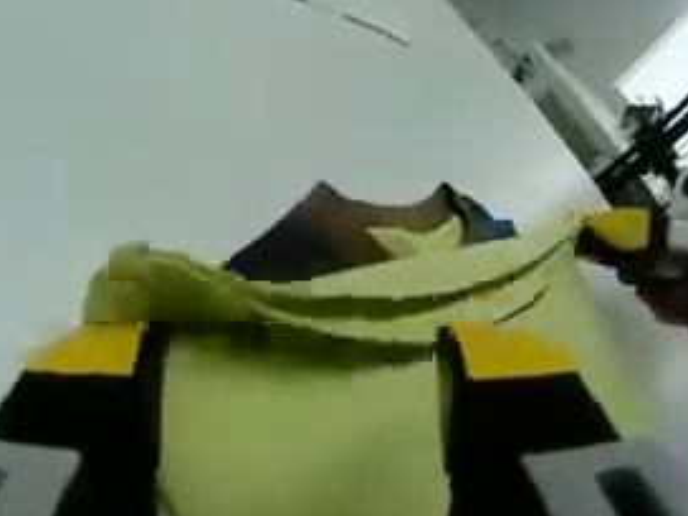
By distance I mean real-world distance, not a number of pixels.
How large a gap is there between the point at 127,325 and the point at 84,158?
0.064 meters

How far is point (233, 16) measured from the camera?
0.268m

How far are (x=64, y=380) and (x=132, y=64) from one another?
13.9 centimetres

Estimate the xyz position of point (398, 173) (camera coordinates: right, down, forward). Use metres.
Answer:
(0.031, -0.047, 0.296)

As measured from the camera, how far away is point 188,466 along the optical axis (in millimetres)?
119

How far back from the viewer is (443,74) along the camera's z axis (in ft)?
1.686

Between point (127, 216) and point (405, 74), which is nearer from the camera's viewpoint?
point (127, 216)

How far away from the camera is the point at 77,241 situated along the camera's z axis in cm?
13.2

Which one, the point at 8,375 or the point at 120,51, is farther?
the point at 120,51

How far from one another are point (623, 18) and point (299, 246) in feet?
16.427

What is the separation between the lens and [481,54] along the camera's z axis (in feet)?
2.560

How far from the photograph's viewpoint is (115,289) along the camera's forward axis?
0.118 metres

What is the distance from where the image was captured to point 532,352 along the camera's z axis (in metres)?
0.105

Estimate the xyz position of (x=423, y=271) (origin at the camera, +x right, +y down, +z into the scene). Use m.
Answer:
(0.034, 0.007, 0.226)

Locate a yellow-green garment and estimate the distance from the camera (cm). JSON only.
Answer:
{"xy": [335, 499], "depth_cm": 14.0}

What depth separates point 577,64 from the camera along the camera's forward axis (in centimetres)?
427.9

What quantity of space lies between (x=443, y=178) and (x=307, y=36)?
0.129m

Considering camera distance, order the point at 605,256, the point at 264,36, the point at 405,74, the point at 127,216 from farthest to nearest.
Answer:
the point at 405,74, the point at 605,256, the point at 264,36, the point at 127,216
